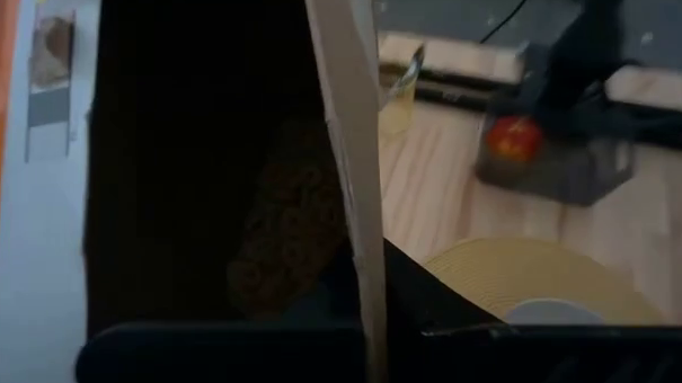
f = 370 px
Which is farther from the spot the photo was taken from, point column 315, row 309 or point column 613, row 9? -> point column 613, row 9
Tell me the distance between the camera and point column 671, row 56. In inches, please. -> 76.9
hey which is further back, point column 515, row 10 or point column 620, row 11 -> point column 515, row 10
So how far away from us is point column 587, row 186 in this picture, in inches? -> 19.9
Please tell me the depth of point column 515, row 300 as seen from the camera. In inches, please. -> 18.8
What's the 3D distance point column 587, row 186 to point column 620, row 11, in inches? -> 9.3
